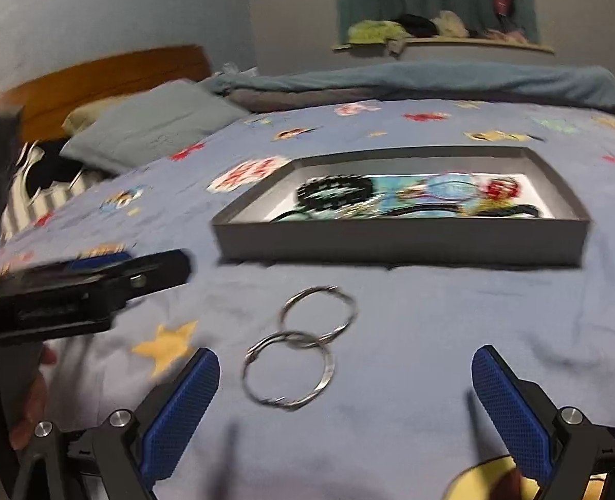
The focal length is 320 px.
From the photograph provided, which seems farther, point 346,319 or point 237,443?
point 346,319

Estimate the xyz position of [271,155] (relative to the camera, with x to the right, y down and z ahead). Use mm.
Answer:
(-73, -184, 599)

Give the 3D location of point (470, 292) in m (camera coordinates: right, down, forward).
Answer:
(0.094, 0.024, 0.165)

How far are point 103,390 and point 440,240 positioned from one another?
0.245 meters

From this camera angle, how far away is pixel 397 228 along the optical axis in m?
0.197

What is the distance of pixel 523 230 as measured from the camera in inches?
6.42

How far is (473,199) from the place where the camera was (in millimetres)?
273

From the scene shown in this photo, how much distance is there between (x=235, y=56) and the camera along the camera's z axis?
6.590ft

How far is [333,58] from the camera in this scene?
82.64 inches

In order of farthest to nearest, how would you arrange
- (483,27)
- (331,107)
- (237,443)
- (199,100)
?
(483,27)
(199,100)
(331,107)
(237,443)

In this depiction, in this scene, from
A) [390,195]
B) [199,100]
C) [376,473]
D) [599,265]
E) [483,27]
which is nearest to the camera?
[376,473]

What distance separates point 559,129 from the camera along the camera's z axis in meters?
0.485

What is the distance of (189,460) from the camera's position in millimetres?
115

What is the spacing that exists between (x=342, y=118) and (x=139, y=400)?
839 mm

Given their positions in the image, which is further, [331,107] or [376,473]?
[331,107]

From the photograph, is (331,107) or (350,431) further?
(331,107)

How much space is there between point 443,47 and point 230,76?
150.8 cm

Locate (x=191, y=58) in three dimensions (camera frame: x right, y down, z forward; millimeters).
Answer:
(-729, -1147, 1567)

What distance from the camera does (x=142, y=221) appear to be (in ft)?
1.437

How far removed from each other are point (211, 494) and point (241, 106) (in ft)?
4.745

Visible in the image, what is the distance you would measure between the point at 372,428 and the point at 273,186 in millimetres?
302

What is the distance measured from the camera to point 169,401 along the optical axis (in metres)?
0.077

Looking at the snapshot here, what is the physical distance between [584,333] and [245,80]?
1.529 metres
